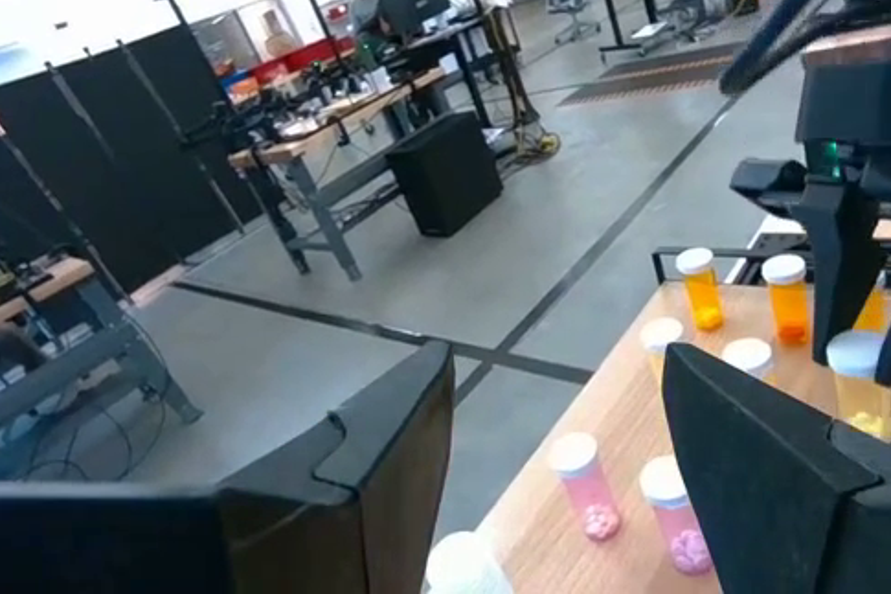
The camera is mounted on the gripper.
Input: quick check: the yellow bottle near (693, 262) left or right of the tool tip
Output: The answer is right.
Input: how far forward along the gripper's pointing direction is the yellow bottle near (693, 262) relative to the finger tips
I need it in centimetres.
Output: Looks like 32.1 cm.
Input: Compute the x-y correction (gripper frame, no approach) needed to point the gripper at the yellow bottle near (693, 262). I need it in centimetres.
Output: The gripper should go 12.0 cm to the right and 9.1 cm down.
